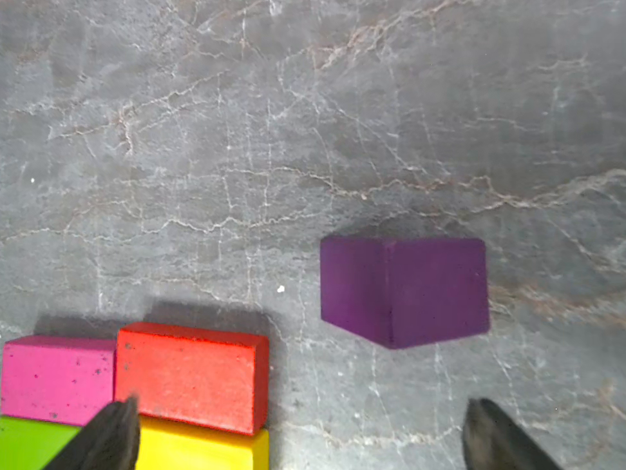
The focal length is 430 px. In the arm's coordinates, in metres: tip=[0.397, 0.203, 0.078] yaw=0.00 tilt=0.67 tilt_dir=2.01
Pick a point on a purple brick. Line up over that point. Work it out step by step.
Purple brick: at (405, 293)
Spot straight below the gripper: (360, 348)
Gap right in the picture ≈ 0.019 m
Gap up in the picture ≈ 0.022 m
Picture right, in the arm's axes = (cos(yaw), sin(yaw)) = (cos(0.00), sin(0.00)) = (1.000, 0.000)
Picture up, in the arm's axes = (-sin(yaw), cos(yaw)) = (0.000, 1.000)
Move = gap right × picture right + gap up × picture up = 0.019 × (1.000, 0.000) + 0.022 × (0.000, 1.000) = (0.019, 0.022) m
Target = tip + move = (0.397, 0.203) + (0.019, 0.022) = (0.416, 0.225) m
Length of the move = √(0.019² + 0.022²) = 0.029 m
Lined up before moving (within 0.02 m)? 0.029 ≥ 0.02, so no
